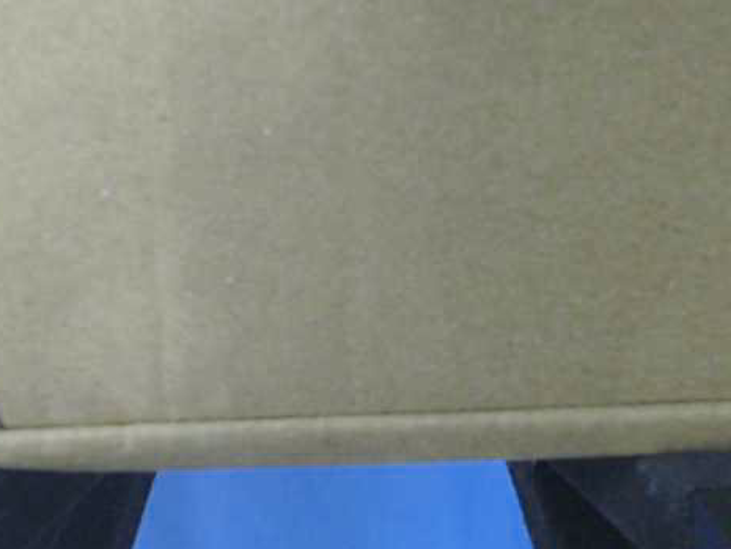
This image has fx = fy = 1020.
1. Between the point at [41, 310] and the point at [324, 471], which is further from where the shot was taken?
the point at [324, 471]
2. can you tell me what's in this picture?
a close-up of a plain tan cardboard surface, probably a box, fills most of the view, with a strip of bright blue and some dark areas below it.
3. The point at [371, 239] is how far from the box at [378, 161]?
0.7 cm
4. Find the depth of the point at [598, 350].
9.4 cm
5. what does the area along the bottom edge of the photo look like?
it's a plain bright blue area with dark, shadowy parts on both sides.
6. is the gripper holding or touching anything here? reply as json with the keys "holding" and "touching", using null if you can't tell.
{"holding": null, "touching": null}
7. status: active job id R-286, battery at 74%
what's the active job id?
the active job id is R-286.
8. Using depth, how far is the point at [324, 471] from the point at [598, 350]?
24.9 cm
